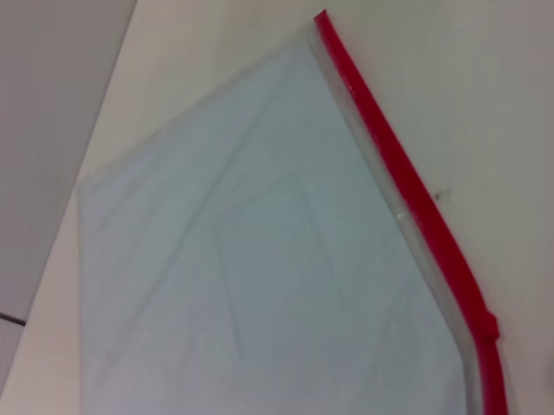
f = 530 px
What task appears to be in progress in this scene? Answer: Possibly handling a zip pouch
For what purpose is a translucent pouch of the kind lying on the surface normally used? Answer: It is normally used to store and protect papers or other small items.
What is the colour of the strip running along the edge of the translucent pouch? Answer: Red
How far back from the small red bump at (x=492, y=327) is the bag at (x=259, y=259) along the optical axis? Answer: Close to 0.082 metres.
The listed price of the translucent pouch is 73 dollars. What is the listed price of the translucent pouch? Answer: 73 dollars
